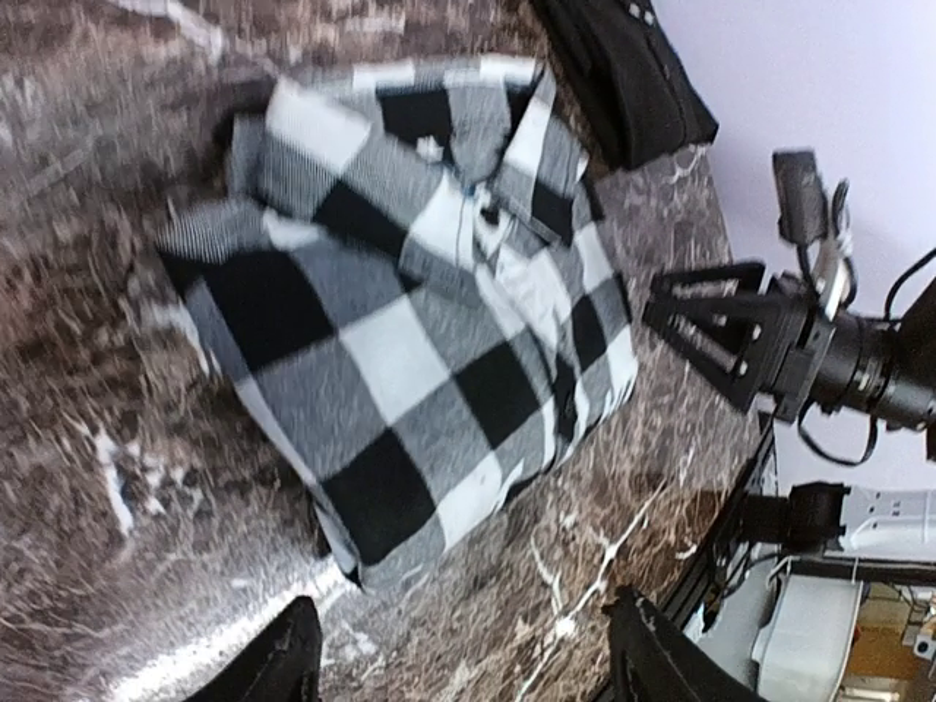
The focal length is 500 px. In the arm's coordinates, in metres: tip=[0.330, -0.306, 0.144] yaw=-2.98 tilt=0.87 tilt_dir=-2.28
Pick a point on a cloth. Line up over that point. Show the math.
Cloth: at (404, 293)
Spot straight below the gripper: (254, 511)
Gap right in the image ≈ 0.042 m
Gap up in the image ≈ 0.086 m
Image right, in the arm's axes = (cos(yaw), sin(yaw)) = (cos(-2.98), sin(-2.98)) = (-0.987, -0.161)
Image up, in the arm's axes = (-sin(yaw), cos(yaw)) = (0.161, -0.987)
Move = gap right × image right + gap up × image up = 0.042 × (-0.987, -0.161) + 0.086 × (0.161, -0.987) = (-0.028, -0.092) m
Target = tip + move = (0.330, -0.306) + (-0.028, -0.092) = (0.302, -0.398) m
Length of the move = √((-0.028)² + (-0.092)²) = 0.096 m
Already lined up (within 0.02 m)? 0.096 ≥ 0.02, so no
